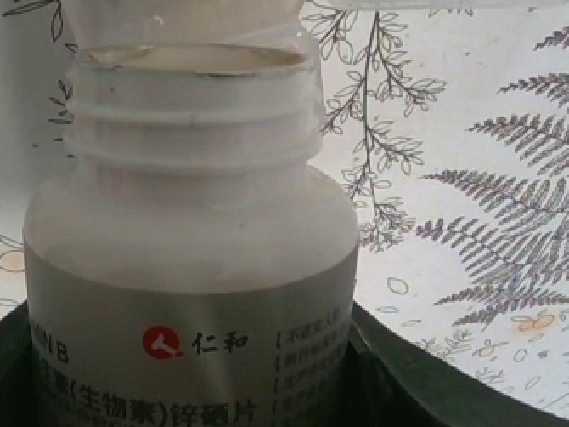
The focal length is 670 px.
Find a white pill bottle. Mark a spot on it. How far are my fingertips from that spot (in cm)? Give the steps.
Where the fingertips would meet: pixel (191, 289), depth ≈ 14.9 cm
White pill bottle: pixel (191, 254), depth ≈ 8.0 cm
Forward = object depth - fingertip depth = 8.0 - 14.9 = -6.9 cm
Right of the fingertips ≈ 0.1 cm
Down from the fingertips ≈ -1.3 cm
Distance = sqrt(forward^2 + right^2 + down^2) = sqrt((-6.9)^2 + 0.1^2 + (-1.3)^2) = 7.0 cm
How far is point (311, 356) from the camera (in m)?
0.091
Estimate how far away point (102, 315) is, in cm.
8.4
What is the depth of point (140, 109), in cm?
8.1
